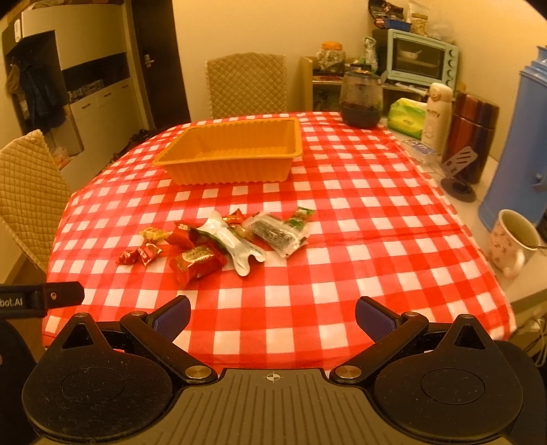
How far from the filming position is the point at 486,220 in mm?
345

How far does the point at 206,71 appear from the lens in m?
1.12

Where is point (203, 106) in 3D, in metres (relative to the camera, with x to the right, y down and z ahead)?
(-0.453, -0.849, 1.479)

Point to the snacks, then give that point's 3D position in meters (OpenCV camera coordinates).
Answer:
[225,242], at (-0.061, 0.007, 0.326)

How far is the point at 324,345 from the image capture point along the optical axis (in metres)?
0.24

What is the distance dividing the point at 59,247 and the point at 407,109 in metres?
0.94

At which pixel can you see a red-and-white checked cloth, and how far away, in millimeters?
(341, 240), 347 millimeters

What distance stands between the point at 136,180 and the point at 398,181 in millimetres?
563

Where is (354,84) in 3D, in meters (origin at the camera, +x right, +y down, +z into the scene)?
(0.224, -0.420, 0.590)

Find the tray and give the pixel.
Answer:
[236, 171]

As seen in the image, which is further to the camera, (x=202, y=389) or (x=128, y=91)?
(x=128, y=91)

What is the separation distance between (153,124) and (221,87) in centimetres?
241.7

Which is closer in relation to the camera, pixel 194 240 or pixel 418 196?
pixel 194 240

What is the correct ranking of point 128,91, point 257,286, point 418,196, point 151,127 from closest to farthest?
point 257,286 < point 418,196 < point 128,91 < point 151,127

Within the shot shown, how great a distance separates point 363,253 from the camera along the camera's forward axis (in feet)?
1.07

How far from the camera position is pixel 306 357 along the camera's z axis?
0.23 metres

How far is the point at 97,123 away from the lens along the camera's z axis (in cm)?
198.5

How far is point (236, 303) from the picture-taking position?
286 mm

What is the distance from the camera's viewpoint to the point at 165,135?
73.4cm

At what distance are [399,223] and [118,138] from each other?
303.0 cm
